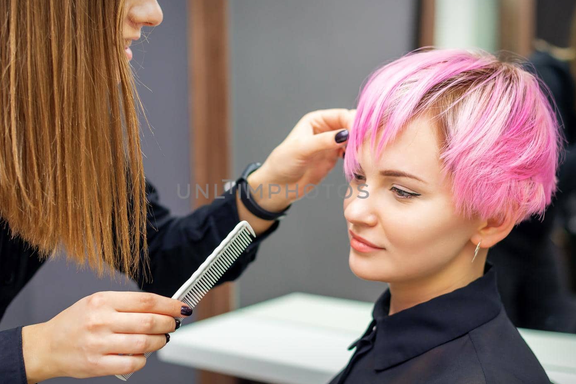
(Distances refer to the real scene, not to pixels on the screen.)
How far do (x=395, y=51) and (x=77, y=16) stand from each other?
75cm

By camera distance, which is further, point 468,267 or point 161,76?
point 161,76

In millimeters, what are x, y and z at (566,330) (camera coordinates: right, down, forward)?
(580, 288, 1200)

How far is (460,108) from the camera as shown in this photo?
2.31ft

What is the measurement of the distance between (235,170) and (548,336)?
763 mm

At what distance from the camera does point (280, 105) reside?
1173mm

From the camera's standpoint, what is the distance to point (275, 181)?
34.6 inches

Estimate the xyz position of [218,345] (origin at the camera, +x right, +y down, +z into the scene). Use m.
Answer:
(-0.16, 0.35, 1.30)

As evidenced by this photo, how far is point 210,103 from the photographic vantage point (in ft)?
4.18

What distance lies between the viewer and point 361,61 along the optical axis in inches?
45.1

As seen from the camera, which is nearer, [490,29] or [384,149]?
[384,149]

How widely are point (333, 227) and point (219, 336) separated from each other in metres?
0.40

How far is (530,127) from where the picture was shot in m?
0.71

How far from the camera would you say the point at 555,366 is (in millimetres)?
1139

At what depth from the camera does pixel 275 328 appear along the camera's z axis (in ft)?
4.63

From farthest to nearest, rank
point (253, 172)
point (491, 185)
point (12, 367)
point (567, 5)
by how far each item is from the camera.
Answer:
point (567, 5)
point (253, 172)
point (491, 185)
point (12, 367)

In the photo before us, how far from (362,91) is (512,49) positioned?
482 millimetres

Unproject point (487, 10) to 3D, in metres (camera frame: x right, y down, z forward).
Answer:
(0.42, -0.38, 1.20)

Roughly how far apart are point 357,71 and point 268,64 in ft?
0.62

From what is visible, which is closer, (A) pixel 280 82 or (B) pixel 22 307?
(B) pixel 22 307

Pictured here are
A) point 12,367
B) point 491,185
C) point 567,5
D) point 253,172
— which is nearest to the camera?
point 12,367

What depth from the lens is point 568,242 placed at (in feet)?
3.86

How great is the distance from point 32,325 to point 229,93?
2.57 feet
